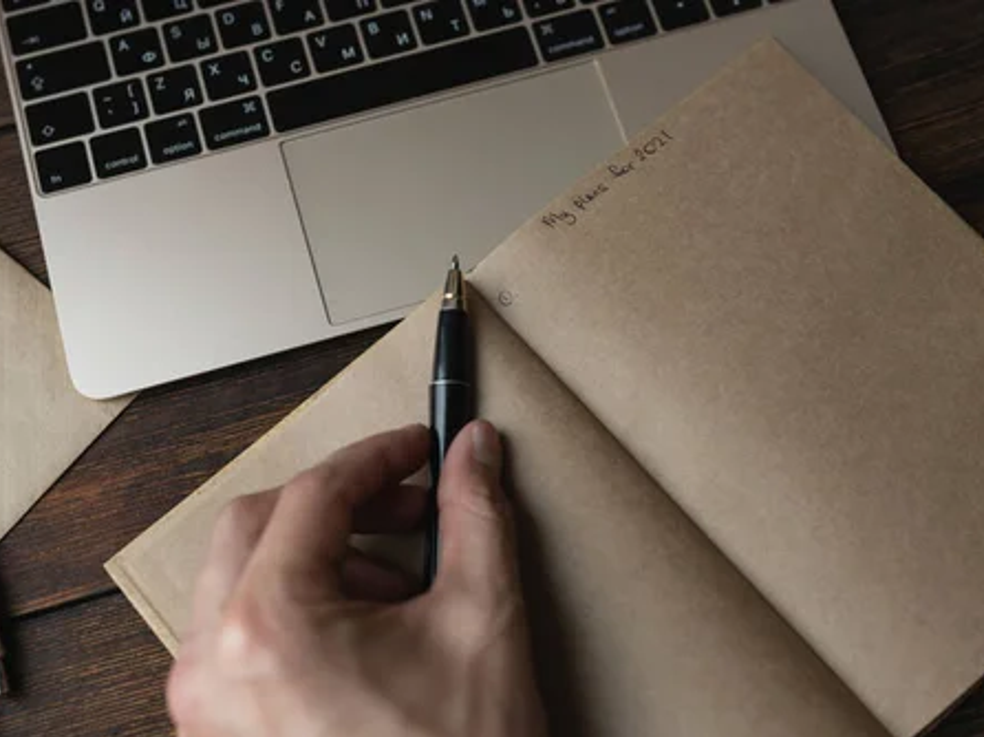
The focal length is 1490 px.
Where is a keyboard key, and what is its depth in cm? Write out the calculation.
Position in the image: (400, 80)
Edge pixels: (270, 113), (530, 45)
Apparent span = sqrt((530 - 270)^2 + (113 - 45)^2) = 269 px
Actual span: about 9.2 cm
Depth = focal length * actual span / apparent span = 1490 * 9.2 / 269 = 51.0 cm
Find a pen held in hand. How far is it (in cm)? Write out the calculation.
Position in the image: (446, 398)
Edge pixels: (429, 583), (455, 257)
Apparent span = sqrt((455 - 429)^2 + (583 - 257)^2) = 327 px
Actual span: about 10.0 cm
Depth = focal length * actual span / apparent span = 1490 * 10.0 / 327 = 45.6 cm
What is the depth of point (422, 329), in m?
0.467
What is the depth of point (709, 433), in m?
0.455
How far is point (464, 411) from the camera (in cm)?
45.4
